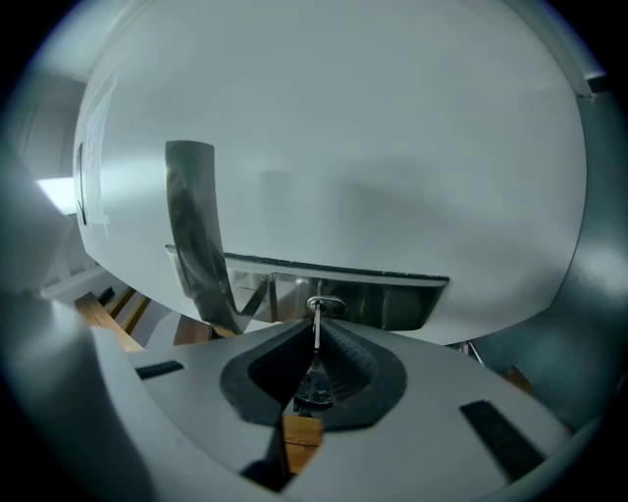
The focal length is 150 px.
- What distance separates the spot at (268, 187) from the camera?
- 4.4 inches
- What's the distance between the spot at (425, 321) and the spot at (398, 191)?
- 6.2 inches
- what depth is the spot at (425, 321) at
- 5.8 inches
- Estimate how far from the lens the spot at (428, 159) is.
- 3.6 inches
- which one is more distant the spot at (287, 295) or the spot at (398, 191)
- The spot at (287, 295)
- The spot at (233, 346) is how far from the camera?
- 2.4 inches
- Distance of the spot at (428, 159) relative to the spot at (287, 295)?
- 6.9 inches
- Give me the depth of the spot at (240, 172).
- 4.3 inches
